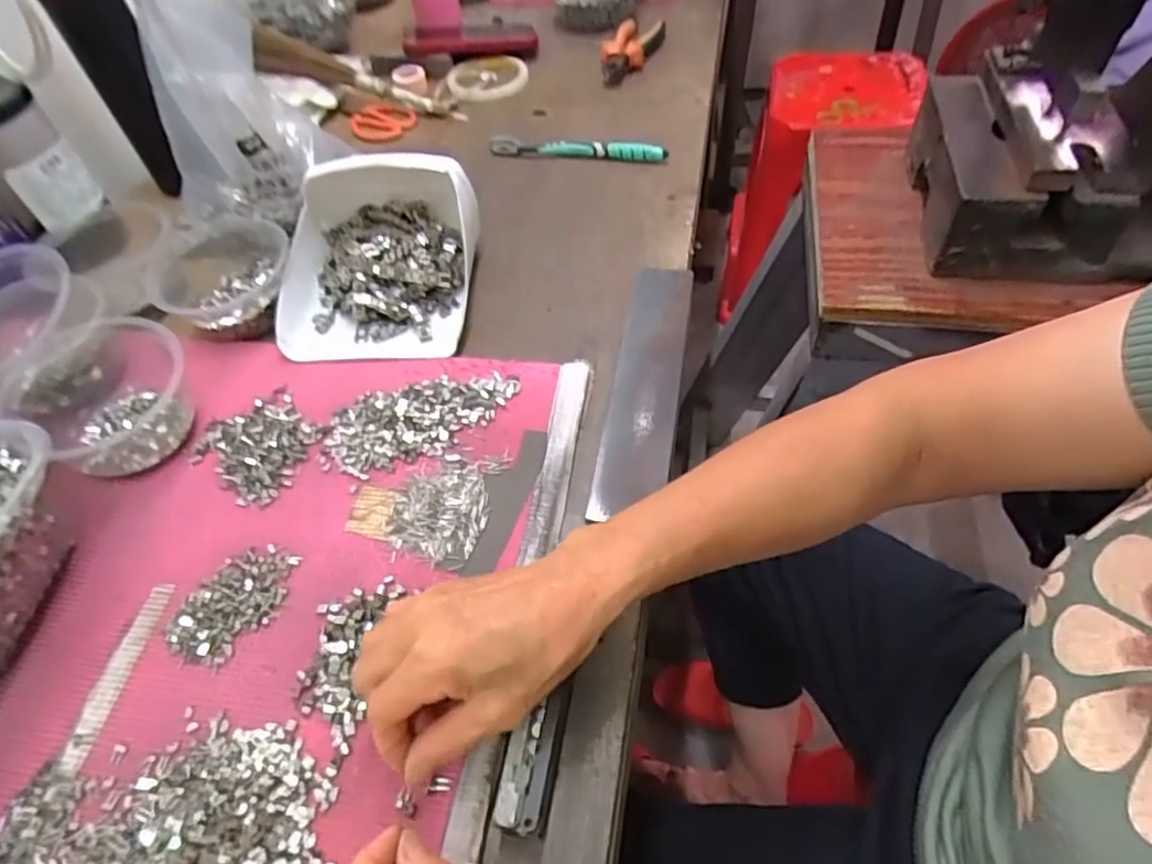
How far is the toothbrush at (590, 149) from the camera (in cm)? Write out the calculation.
Edges: (490, 147), (669, 154)
Actual size parallel to the image plane ≈ 18.6 cm
Size in the image = √((669 − 490)² + (154 − 147)²) = 179 px
Focal length ≈ 660 px
Depth = focal length × actual size ÷ size in the image = 660 × 18.6 ÷ 179 = 68.6 cm
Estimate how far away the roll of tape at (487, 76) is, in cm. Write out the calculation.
Edges: (445, 84), (528, 74)
Actual size parallel to the image plane ≈ 10.4 cm
Size in the image = √((528 − 445)² + (84 − 74)²) = 84 px
Depth = focal length × actual size ÷ size in the image = 660 × 10.4 ÷ 84 = 81.7 cm
